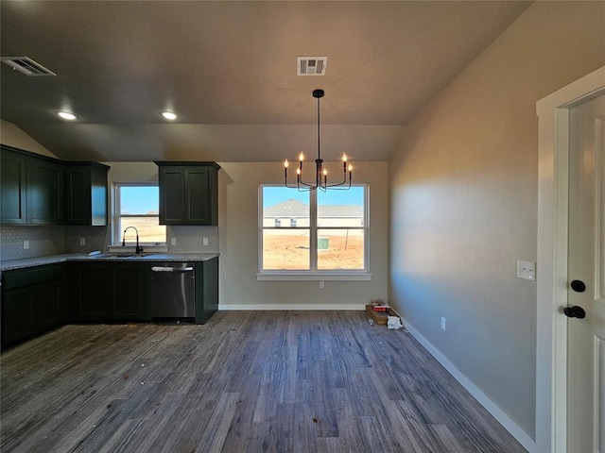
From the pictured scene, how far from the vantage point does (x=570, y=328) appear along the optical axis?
136cm

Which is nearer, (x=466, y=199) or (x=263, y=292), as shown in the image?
(x=466, y=199)

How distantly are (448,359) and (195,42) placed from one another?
3562 mm

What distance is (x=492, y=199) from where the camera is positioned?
1814 mm

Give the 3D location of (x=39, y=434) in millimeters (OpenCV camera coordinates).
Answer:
(-1829, 1448, 1661)

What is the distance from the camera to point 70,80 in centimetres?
232

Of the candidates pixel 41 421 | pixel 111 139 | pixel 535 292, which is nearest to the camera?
pixel 535 292

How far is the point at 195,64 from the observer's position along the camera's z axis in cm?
206

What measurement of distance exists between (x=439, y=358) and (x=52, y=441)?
3238 millimetres

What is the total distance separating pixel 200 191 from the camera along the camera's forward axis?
3.81m

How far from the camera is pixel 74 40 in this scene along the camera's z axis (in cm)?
180

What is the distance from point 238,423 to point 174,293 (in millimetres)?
2318

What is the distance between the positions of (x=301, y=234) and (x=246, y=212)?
1.03 m

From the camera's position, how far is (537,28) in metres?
1.46

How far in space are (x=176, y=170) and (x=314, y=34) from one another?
9.63 ft

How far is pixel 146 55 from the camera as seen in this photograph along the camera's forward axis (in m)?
1.95

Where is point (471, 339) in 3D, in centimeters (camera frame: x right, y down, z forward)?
(145, 97, 205)

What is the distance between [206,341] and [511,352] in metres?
3.05

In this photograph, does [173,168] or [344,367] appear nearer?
[344,367]

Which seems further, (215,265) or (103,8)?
(215,265)

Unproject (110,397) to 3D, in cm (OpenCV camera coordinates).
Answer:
(-162, 145, 202)

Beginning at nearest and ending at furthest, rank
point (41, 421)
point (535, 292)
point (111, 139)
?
1. point (535, 292)
2. point (41, 421)
3. point (111, 139)

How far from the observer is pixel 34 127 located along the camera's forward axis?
136 inches
